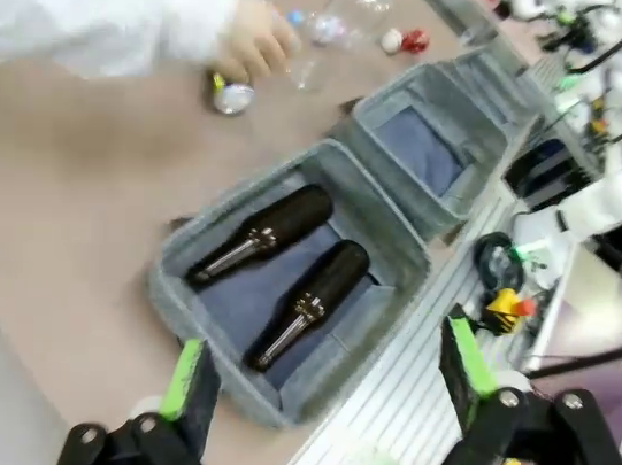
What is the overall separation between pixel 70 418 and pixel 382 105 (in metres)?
0.644

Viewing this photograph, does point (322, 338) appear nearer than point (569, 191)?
Yes

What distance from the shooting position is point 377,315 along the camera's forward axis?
20.67 inches

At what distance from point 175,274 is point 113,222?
0.092 metres

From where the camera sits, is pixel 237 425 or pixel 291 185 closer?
pixel 237 425

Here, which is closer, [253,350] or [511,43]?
[253,350]

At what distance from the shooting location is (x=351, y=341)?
493mm

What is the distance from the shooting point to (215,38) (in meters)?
0.350

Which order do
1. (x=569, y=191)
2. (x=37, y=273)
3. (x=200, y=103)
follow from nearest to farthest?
1. (x=37, y=273)
2. (x=200, y=103)
3. (x=569, y=191)

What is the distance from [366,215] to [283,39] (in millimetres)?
253

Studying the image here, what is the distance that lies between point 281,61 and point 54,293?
13.06 inches

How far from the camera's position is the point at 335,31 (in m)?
0.530

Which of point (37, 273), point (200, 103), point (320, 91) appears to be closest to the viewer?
point (37, 273)

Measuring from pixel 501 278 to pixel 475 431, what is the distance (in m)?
0.930

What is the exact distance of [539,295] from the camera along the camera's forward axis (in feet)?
3.185

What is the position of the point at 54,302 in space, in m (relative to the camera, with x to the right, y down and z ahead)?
(-0.255, 0.070, 0.357)

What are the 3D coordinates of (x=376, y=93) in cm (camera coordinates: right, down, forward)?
(9.7, -20.6, 59.0)

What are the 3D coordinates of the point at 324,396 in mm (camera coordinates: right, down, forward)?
(14, 167, 402)

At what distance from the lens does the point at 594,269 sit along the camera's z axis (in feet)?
3.536

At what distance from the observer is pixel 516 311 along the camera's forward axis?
0.810 m

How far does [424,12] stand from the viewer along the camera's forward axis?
3.261 feet

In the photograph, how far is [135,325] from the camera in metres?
0.392
